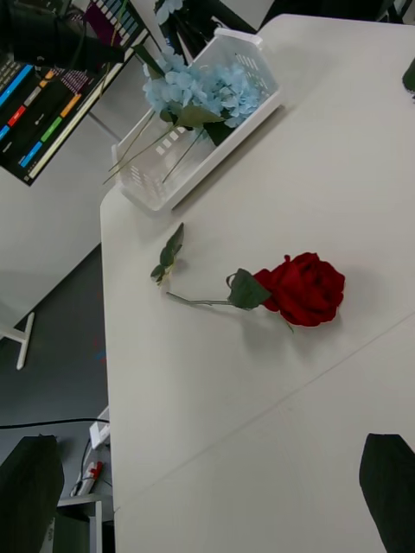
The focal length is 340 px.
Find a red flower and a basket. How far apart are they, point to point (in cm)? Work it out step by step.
Red flower: pixel (306, 289), depth ≈ 33.4 cm
Basket: pixel (153, 181), depth ≈ 83.0 cm
Offset across the image ≈ 33.1 cm
Depth offset = 83.0 - 33.4 = 49.6 cm
Total distance = √(offset across the image² + depth offset²) = √(33.1² + 49.6²) = 59.6 cm
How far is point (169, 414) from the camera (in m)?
0.45
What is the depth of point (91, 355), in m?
2.18
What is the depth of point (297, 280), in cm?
33.3
